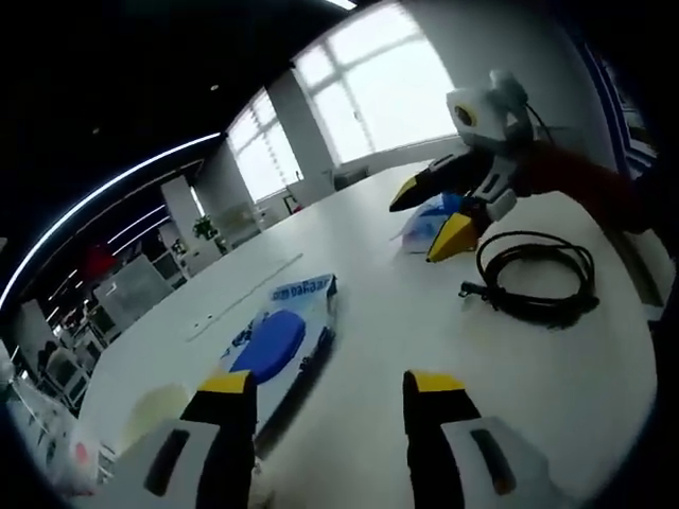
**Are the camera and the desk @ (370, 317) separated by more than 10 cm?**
Yes.

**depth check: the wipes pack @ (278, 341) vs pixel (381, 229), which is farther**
Pixel (381, 229) is more distant.

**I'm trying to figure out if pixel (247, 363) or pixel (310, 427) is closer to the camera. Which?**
Closer: pixel (310, 427)

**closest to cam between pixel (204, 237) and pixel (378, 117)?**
It looks like pixel (378, 117) is nearer.

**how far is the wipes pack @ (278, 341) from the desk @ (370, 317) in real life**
approx 9.4 cm

